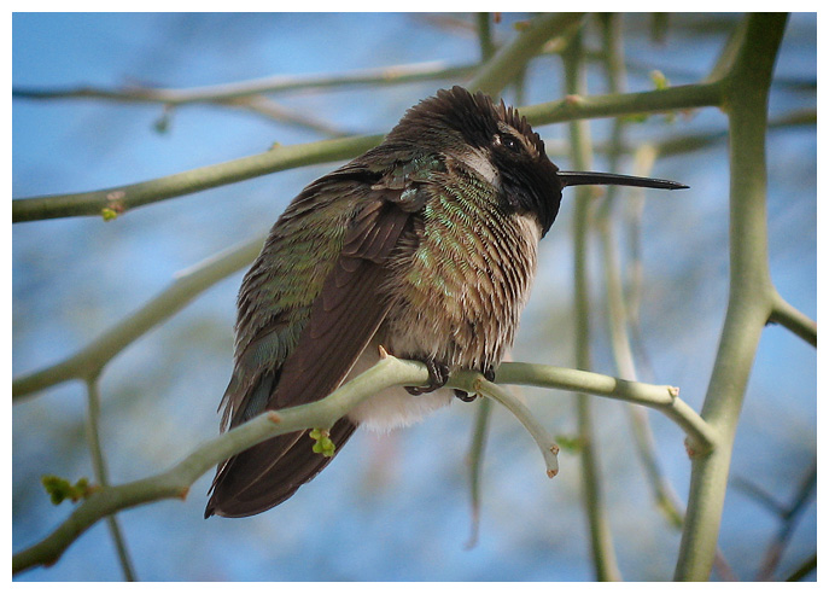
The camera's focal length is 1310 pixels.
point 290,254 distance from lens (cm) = 18.9
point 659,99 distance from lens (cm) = 19.0
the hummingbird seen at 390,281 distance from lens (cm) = 18.0
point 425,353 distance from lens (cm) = 18.2
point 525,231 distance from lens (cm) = 19.6
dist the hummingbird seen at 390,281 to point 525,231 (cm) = 2.7
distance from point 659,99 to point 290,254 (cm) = 5.8
